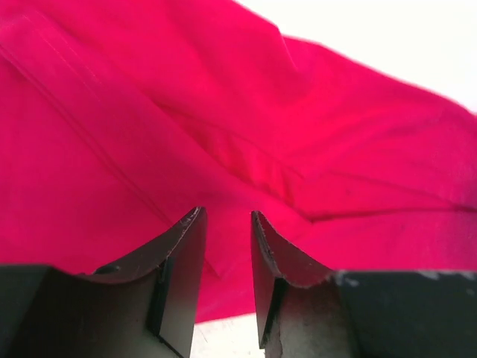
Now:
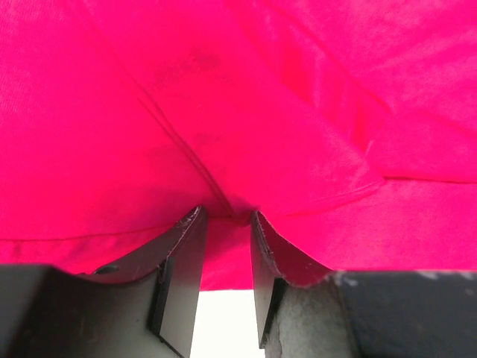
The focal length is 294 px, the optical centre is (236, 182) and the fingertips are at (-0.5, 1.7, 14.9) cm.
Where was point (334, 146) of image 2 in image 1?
[273, 207]
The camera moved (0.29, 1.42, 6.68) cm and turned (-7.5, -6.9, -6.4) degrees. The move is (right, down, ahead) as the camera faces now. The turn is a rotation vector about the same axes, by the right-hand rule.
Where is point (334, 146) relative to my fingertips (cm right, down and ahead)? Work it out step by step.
In image 1: (273, 207)
Lens distortion: small
Without the rotation = (273, 207) rotated by (7.5, 6.9, 6.4) degrees = (309, 175)
Disparity in y = 175 − 146 = 29 px
Pixels from centre = 175 − 182 = -7 px
Depth = (focal length × move down − pixels from centre × move ahead) ÷ disparity = (294 × 1.42 − (-7) × 6.68) ÷ 29 = (417.48 − (-46.76)) ÷ 29 = 464.24 ÷ 29 = 16.0 cm
Right of the camera = (x − centre x) × depth ÷ focal length = (334 − 236) × 16.0 ÷ 294 = 5.3 cm
Down from the camera = (y − centre y) × depth ÷ focal length = (146 − 182) × 16.0 ÷ 294 = -2.0 cm
Offset = (right, down, depth) − fingertips = (5.3, -2.0, 16.0) − (-0.5, 1.7, 14.9) = (5.8, -3.7, 1.1) cm
Between the fingers? no
